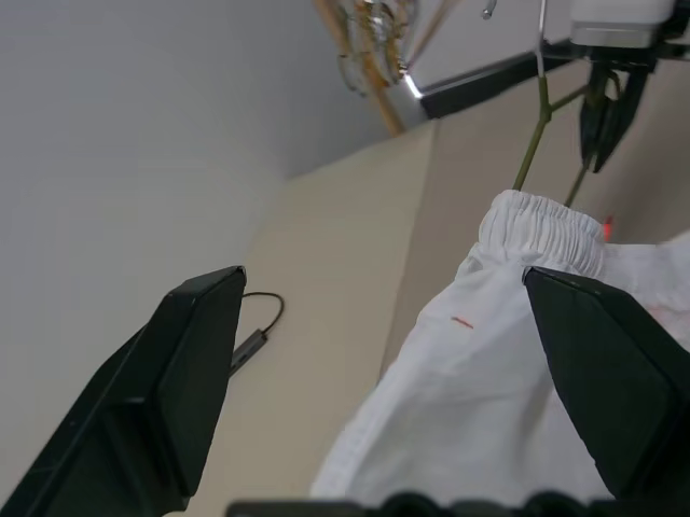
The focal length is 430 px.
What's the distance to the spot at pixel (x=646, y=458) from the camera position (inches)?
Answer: approximately 2.6in
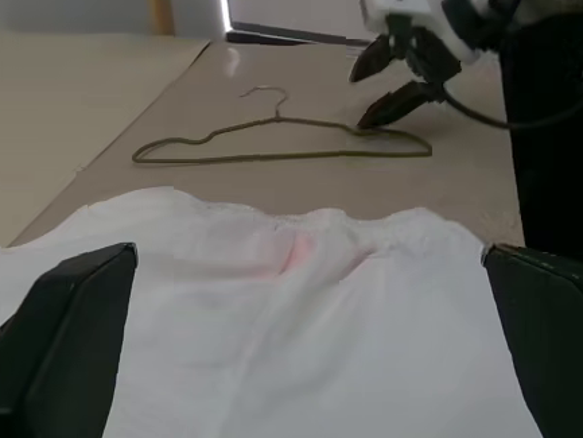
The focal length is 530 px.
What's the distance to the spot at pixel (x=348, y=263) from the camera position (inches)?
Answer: approximately 14.5in
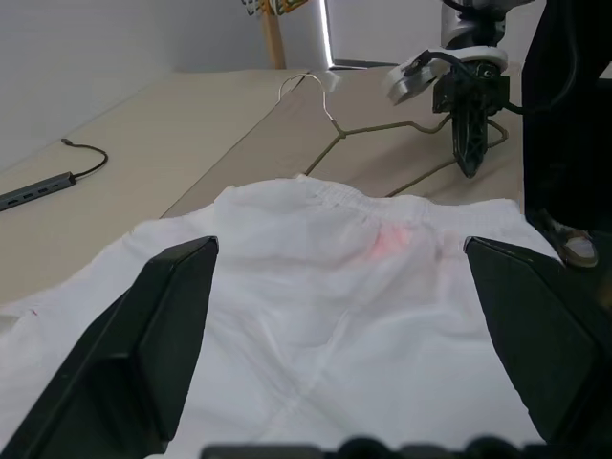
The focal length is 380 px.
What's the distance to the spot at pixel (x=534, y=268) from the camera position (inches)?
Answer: approximately 3.0in
